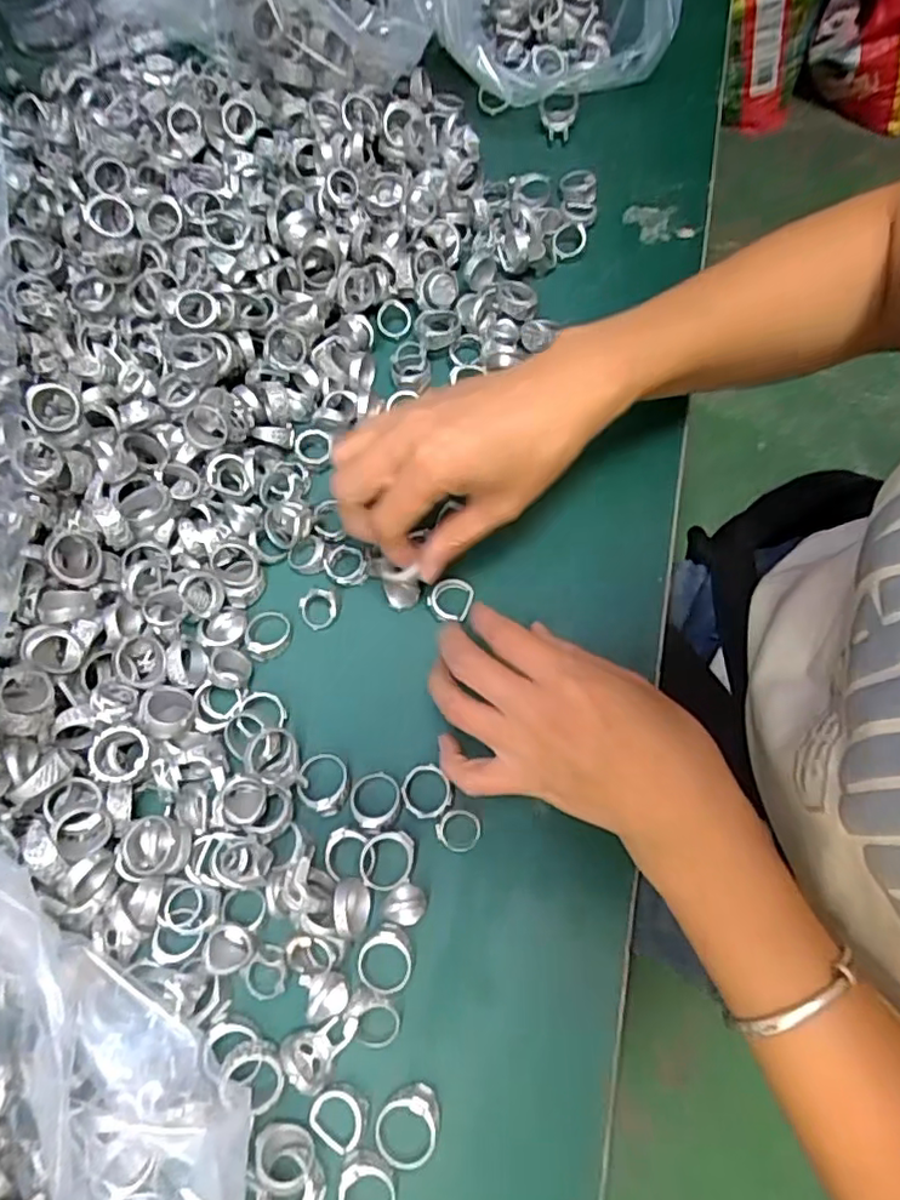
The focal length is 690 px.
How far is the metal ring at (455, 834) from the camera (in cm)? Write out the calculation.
Endpoints: (434, 831), (481, 831)
Physical span: about 2.2 cm
Span in the image = 481 - 434 = 47 px
Depth = focal length * physical span / span in the image = 690 * 2.2 / 47 = 32.3 cm
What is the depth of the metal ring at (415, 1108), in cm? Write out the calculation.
Endpoints: (409, 1085), (409, 1171)
Physical span: about 3.6 cm
Span in the image = 1171 - 1085 = 86 px
Depth = focal length * physical span / span in the image = 690 * 3.6 / 86 = 28.9 cm
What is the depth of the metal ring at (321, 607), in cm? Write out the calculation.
Endpoints: (319, 588), (319, 631)
Physical span: about 2.3 cm
Span in the image = 631 - 588 = 43 px
Depth = focal length * physical span / span in the image = 690 * 2.3 / 43 = 36.9 cm
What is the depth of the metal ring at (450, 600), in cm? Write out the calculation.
Endpoints: (426, 600), (474, 600)
Physical span: about 2.5 cm
Span in the image = 474 - 426 = 48 px
Depth = focal length * physical span / span in the image = 690 * 2.5 / 48 = 35.9 cm
